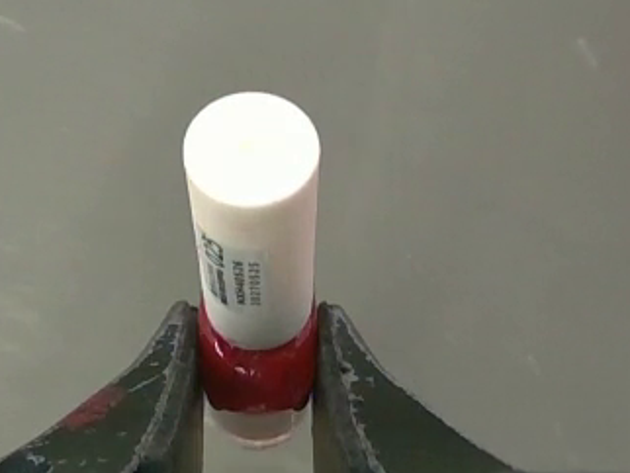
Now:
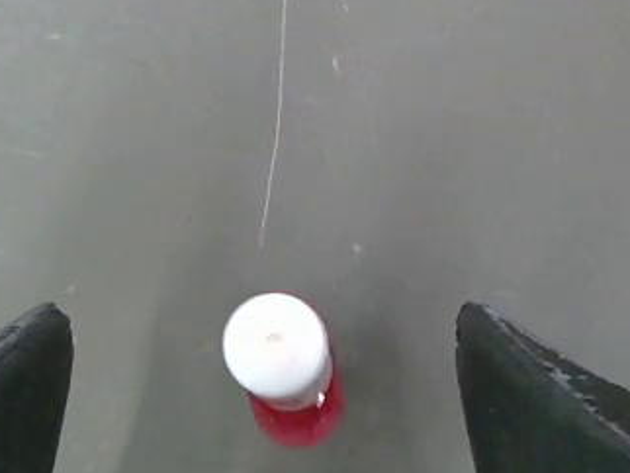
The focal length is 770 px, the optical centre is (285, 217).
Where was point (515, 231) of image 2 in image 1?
[519, 251]
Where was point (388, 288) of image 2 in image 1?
[421, 281]
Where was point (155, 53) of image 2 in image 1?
[271, 89]
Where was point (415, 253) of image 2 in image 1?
[444, 258]
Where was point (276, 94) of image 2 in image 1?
[357, 130]
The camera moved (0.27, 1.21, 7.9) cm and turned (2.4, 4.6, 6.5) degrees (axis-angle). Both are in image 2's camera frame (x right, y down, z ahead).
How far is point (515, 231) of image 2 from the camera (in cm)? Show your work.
In image 1: (519, 251)
Lens distortion: small
With the camera's turn undone = (519, 251) rotated by (-2.4, -4.6, -6.5) degrees = (458, 260)
Shift in x = 458 - 515 = -57 px
Pixels from centre = 458 - 285 = 173 px
Depth = (focal length * move right - pixels from centre * move ahead) / shift = (770 * 0.27 - 173 * 7.9) / (-57) = (207.9 - 1366.7) / (-57) = -1158.8 / (-57) = 20.3 cm
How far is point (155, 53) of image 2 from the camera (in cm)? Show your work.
In image 1: (271, 89)
Lens distortion: small
With the camera's turn undone = (271, 89) rotated by (-2.4, -4.6, -6.5) degrees = (197, 127)
Shift in y = 127 - 53 = 74 px
Pixels from centre = 127 - 217 = -90 px
Depth = (focal length * move down - pixels from centre * move ahead) / shift = (770 * 1.21 - (-90) * 7.9) / 74 = (931.7 - (-711)) / 74 = 1642.7 / 74 = 22.2 cm
